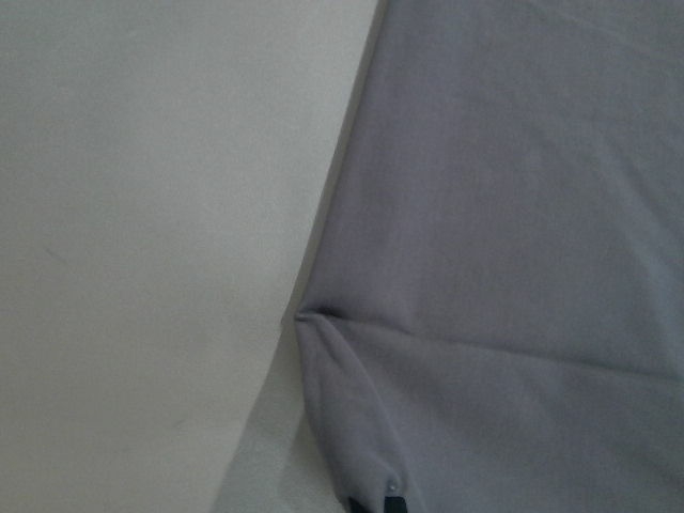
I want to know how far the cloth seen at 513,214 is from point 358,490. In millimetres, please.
Estimated: 139 millimetres.
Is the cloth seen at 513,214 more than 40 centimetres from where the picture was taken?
no
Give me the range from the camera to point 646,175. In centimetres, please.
Somewhere near 24.9 centimetres.
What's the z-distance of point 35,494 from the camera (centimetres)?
It's roughly 17.6 centimetres from the lens.
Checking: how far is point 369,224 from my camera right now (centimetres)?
I'd say 21.3 centimetres.
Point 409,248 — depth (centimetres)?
About 21.6 centimetres from the camera.
